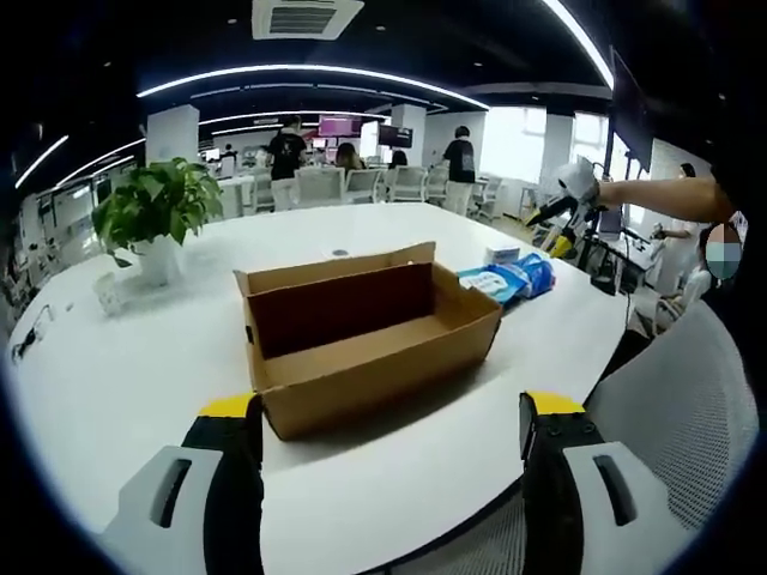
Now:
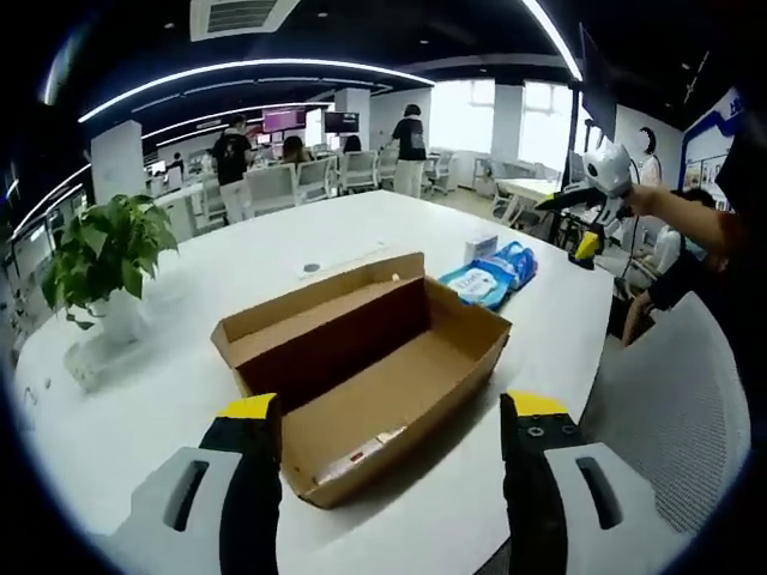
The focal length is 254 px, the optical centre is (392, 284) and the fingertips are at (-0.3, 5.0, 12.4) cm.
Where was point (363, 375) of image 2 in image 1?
[360, 337]
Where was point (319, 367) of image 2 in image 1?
[321, 319]
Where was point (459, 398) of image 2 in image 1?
[445, 365]
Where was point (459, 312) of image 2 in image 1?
[457, 295]
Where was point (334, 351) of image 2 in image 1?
[338, 308]
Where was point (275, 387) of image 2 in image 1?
[277, 326]
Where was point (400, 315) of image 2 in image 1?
[405, 294]
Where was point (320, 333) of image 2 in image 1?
[329, 288]
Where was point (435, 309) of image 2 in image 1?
[439, 294]
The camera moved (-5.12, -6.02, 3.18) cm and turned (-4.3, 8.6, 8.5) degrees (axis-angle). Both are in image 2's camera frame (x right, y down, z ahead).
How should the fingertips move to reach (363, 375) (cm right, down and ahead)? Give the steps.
Same point in image 1: (360, 337)
Lens distortion: too large to triangulate
Depth ≈ 32.4 cm
Right of the camera ≈ -3.9 cm
Down from the camera ≈ 12.2 cm
Offset = (right, down, depth) - fingertips = (-3.9, 12.2, 32.4) - (-0.3, 5.0, 12.4) = (-3.6, 7.2, 20.0) cm
Between the fingers? no
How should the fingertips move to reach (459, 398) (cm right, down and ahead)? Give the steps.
Same point in image 1: (445, 365)
Lens distortion: too large to triangulate
Depth ≈ 24.9 cm
Right of the camera ≈ 7.2 cm
Down from the camera ≈ 12.3 cm
Offset = (right, down, depth) - fingertips = (7.2, 12.3, 24.9) - (-0.3, 5.0, 12.4) = (7.5, 7.3, 12.5) cm
Between the fingers? no
